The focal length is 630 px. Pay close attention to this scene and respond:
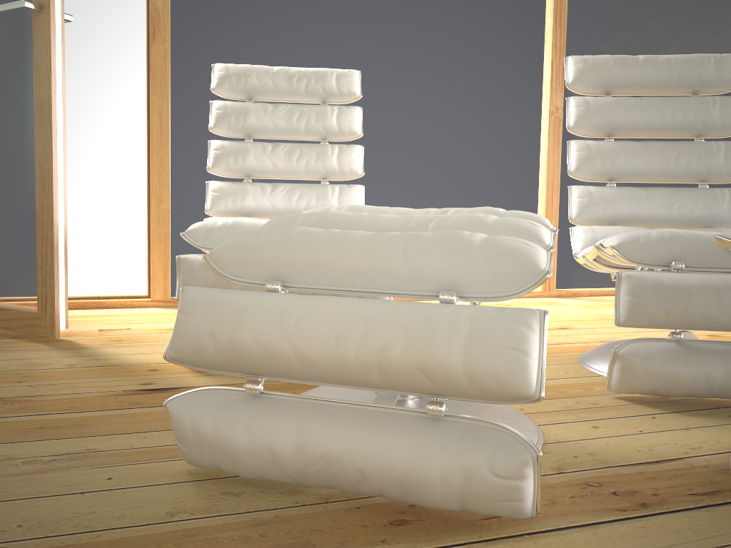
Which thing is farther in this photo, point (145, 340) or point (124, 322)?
point (124, 322)

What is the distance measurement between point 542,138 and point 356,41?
3.44 ft

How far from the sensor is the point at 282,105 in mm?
2336

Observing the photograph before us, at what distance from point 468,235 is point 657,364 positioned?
28.1 inches

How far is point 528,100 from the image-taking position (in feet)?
10.3

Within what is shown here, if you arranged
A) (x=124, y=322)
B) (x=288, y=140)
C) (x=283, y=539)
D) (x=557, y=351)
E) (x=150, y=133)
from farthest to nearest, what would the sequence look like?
(x=288, y=140), (x=150, y=133), (x=124, y=322), (x=557, y=351), (x=283, y=539)

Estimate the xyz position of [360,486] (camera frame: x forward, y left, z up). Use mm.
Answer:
(884, 6, -323)

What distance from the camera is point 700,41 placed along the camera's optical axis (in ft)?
11.2

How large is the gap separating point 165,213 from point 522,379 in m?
2.13

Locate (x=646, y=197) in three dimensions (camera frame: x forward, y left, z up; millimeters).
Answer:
(1955, -868, 178)

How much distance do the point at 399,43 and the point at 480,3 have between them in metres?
0.47

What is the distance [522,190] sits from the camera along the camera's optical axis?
3159 mm

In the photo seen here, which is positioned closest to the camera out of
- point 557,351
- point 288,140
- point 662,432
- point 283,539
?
point 283,539

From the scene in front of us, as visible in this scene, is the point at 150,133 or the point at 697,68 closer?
the point at 697,68

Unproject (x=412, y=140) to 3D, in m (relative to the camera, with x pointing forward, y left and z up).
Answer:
(2.97, -0.22, 0.54)

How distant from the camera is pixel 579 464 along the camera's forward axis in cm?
108

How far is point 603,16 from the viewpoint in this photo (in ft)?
10.6

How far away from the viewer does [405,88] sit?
9.64ft

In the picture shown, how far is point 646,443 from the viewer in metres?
1.19

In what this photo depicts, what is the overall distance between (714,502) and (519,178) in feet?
7.67

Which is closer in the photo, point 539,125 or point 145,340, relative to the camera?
point 145,340

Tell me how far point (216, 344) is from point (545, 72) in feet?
8.84

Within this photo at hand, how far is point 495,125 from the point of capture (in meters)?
3.09
